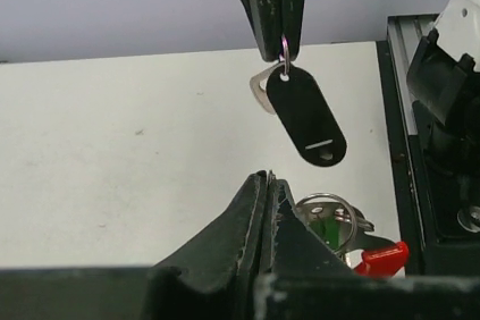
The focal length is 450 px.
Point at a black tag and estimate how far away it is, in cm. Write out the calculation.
Location: (297, 99)
Edges: (284, 128), (327, 105)
Size in the image = sqrt((327 - 284)^2 + (128 - 105)^2) = 49 px
True size ≈ 2.0 cm
Depth = focal length * true size / size in the image = 450 * 2.0 / 49 = 18.4 cm
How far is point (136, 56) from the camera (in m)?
0.726
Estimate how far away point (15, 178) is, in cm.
55.0
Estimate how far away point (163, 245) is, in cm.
45.5
